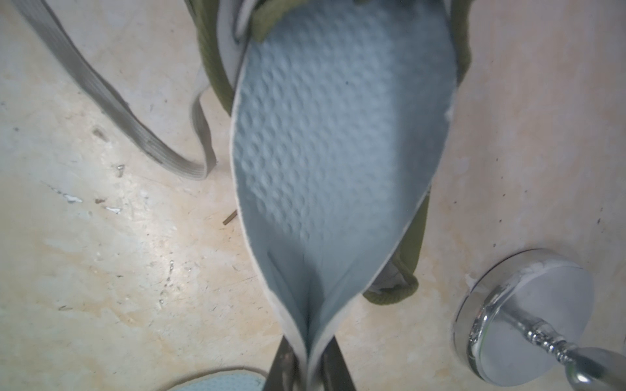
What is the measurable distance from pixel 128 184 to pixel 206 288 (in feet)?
0.288

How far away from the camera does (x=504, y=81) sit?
0.552 feet

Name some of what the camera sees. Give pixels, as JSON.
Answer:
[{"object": "grey-blue insole", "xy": [335, 136]}]

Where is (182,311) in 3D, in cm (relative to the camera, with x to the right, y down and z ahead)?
(-10.0, 7.8, 17.3)

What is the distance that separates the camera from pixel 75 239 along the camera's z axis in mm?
146

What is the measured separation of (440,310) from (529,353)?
0.109 metres

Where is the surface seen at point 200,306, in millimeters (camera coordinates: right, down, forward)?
(-87, 75, 174)

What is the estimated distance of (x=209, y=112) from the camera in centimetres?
13.9

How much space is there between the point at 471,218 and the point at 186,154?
237 mm

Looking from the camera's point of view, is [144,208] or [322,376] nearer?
[322,376]

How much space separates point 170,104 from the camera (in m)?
0.135

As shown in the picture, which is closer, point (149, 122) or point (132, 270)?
point (149, 122)

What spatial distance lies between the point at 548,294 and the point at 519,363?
7.7 centimetres

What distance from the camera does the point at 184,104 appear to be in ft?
0.446

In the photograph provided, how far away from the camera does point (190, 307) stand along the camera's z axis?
17.3 centimetres

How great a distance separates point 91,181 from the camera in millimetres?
138

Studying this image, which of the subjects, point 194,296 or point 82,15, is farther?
point 194,296

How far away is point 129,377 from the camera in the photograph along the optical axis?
0.181m
